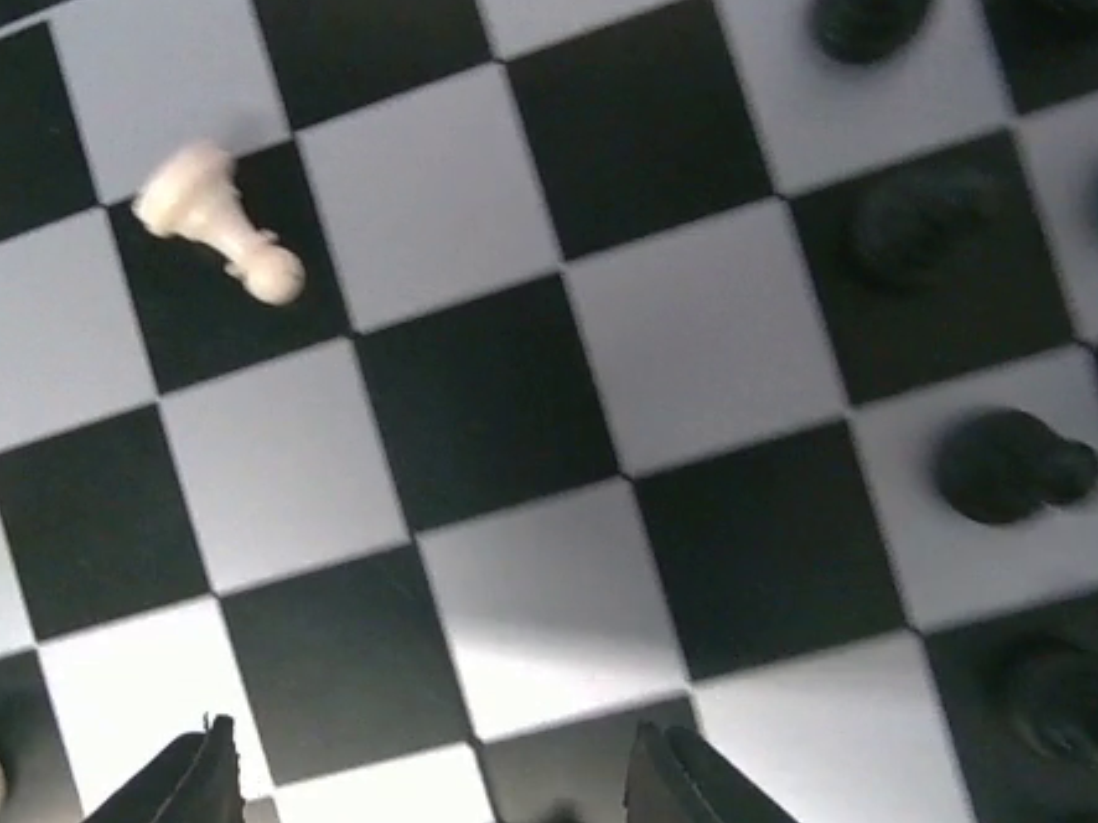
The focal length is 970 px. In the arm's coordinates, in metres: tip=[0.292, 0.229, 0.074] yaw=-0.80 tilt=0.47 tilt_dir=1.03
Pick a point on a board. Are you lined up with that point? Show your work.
Board: pixel (568, 467)
Going straight down, the gripper lands at: (474, 669)
Gap right in the image ≈ 0.014 m
Gap up in the image ≈ 0.030 m
Image right, in the arm's axes = (cos(yaw), sin(yaw)) = (cos(-0.80), sin(-0.80)) = (0.697, -0.717)
Image up, in the arm's axes = (-sin(yaw), cos(yaw)) = (0.717, 0.697)
Move = gap right · image right + gap up · image up = 0.014 · (0.697, -0.717) + 0.030 · (0.717, 0.697) = (0.031, 0.011) m
New position = tip + move = (0.292, 0.229) + (0.031, 0.011) = (0.323, 0.240) m
Length of the move = √(0.031² + 0.011²) = 0.033 m
Lined up (within 0.02 m)? 0.033 ≥ 0.02, so no
